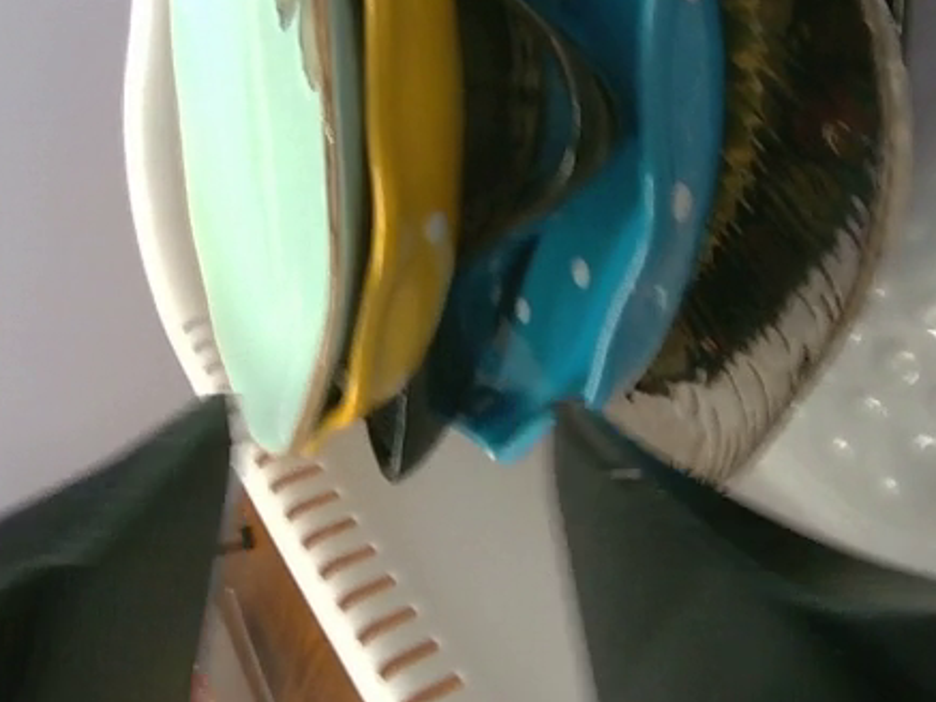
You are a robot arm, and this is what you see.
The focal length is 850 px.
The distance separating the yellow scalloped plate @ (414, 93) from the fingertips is 2.3 inches.
